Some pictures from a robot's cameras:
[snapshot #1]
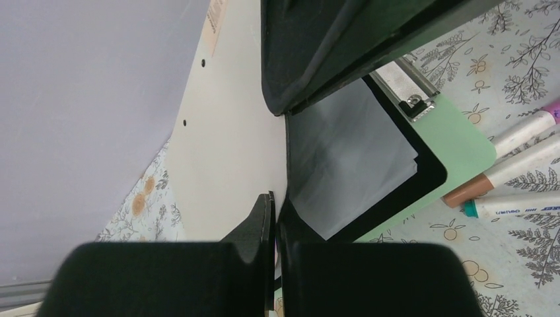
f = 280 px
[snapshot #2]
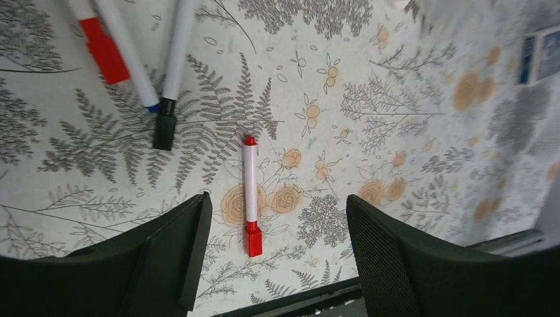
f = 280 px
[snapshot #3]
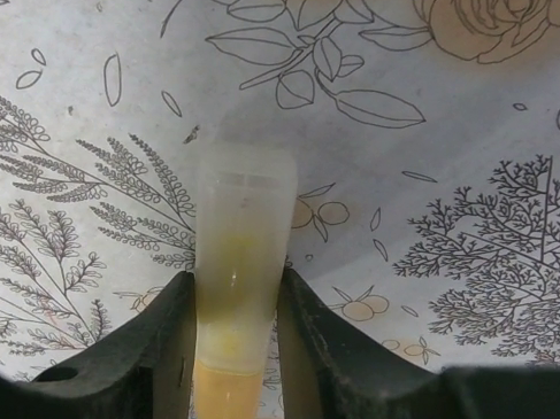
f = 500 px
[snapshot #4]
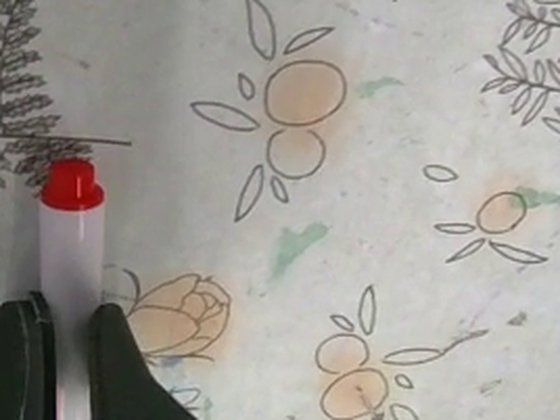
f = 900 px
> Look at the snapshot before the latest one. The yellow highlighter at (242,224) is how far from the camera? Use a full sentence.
The photo places the yellow highlighter at (242,224) at a depth of 0.124 m.
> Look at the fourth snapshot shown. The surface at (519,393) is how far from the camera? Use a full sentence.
The surface at (519,393) sits 0.184 m from the camera.
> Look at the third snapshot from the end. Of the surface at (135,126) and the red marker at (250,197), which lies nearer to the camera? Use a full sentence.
Of the surface at (135,126) and the red marker at (250,197), the camera is closer to the surface at (135,126).
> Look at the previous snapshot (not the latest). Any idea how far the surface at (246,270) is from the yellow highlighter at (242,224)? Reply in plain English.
Straight-line distance, the surface at (246,270) to the yellow highlighter at (242,224): 0.015 m.
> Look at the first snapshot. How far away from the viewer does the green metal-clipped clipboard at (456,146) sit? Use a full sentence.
The distance from the camera to the green metal-clipped clipboard at (456,146) is 0.205 m.
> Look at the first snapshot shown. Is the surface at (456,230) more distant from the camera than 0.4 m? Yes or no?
no
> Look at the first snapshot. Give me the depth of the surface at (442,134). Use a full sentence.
From the lens, the surface at (442,134) is about 0.212 m away.
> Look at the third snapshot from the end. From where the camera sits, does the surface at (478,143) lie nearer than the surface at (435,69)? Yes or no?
no
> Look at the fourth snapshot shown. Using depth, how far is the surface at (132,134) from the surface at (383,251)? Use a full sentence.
The vector from the surface at (132,134) to the surface at (383,251) has a length of 0.049 m.
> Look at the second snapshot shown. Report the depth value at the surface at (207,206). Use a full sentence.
The camera is separated from the surface at (207,206) by 0.143 m.
